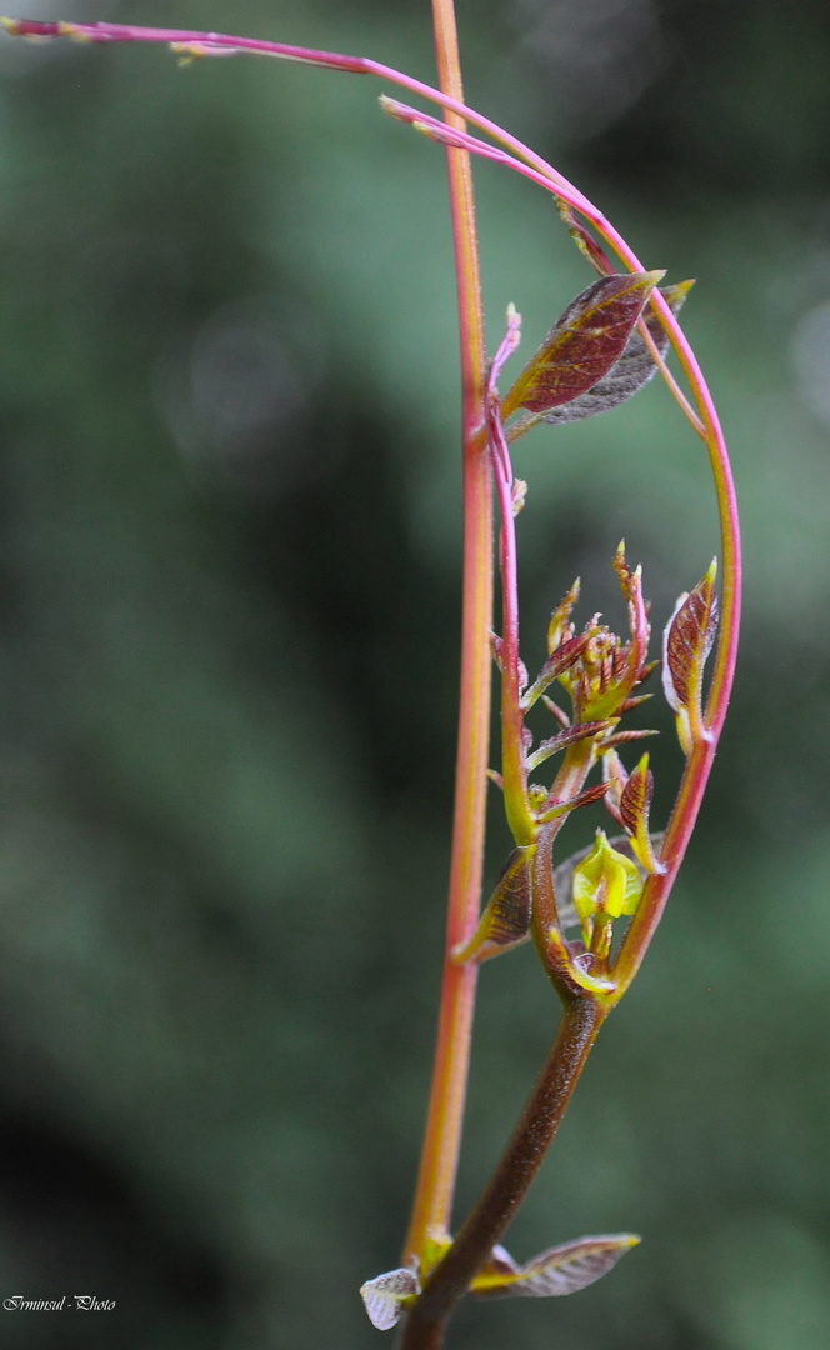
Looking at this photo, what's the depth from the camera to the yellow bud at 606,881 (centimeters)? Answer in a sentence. Seen from the camera, the yellow bud at 606,881 lies at a depth of 17.1 centimeters.
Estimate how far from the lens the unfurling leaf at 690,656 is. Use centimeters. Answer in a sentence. The z-distance from the camera to the unfurling leaf at 690,656 is 16.5 centimeters.
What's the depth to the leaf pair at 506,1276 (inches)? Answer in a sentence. Measured from the camera, the leaf pair at 506,1276 is 7.2 inches away.
